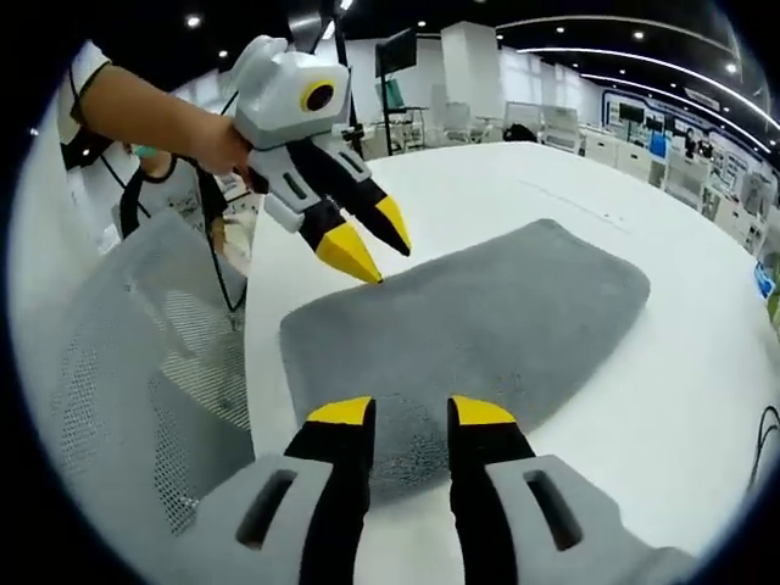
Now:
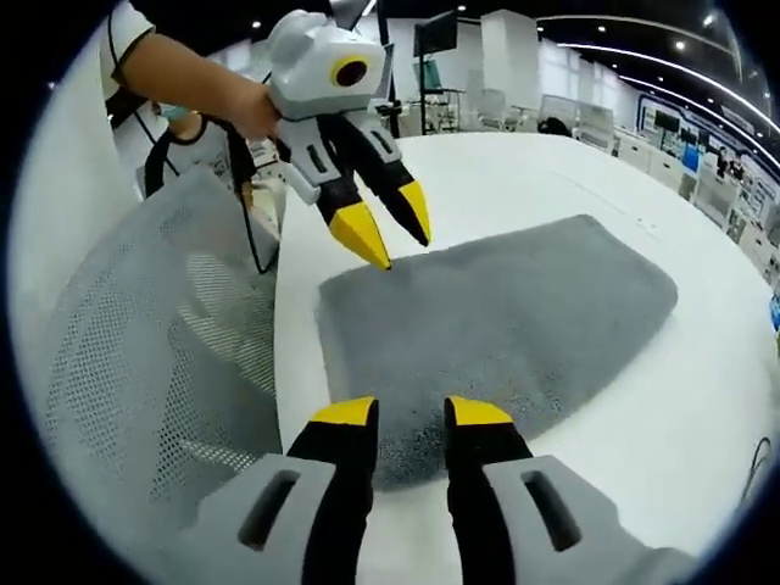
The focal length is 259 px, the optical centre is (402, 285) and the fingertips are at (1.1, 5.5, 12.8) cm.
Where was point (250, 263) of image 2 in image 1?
[221, 301]
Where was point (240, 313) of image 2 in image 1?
[213, 350]
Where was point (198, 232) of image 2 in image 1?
[173, 271]
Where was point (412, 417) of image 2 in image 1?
[404, 425]
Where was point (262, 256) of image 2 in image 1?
[232, 294]
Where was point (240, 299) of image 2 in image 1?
[212, 337]
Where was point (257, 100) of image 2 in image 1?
[222, 133]
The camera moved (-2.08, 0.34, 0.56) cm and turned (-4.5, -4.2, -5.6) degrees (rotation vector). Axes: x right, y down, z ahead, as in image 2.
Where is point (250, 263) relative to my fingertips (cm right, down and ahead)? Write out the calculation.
Match in image 1: (221, 301)
Lens distortion: too large to triangulate
Depth by eye ≈ 25.6 cm
Right of the camera ≈ -17.2 cm
Down from the camera ≈ -2.4 cm
From the fingertips = (right, down, depth) - fingertips = (-17.2, -2.4, 25.6) - (1.1, 5.5, 12.8) = (-18.3, -7.9, 12.8) cm
Between the fingers? no
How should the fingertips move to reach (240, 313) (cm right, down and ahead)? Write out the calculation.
Match in image 1: (213, 350)
Lens distortion: too large to triangulate
Depth by eye ≈ 20.5 cm
Right of the camera ≈ -15.0 cm
Down from the camera ≈ 2.7 cm
From the fingertips = (right, down, depth) - fingertips = (-15.0, 2.7, 20.5) - (1.1, 5.5, 12.8) = (-16.1, -2.8, 7.7) cm
Between the fingers? no
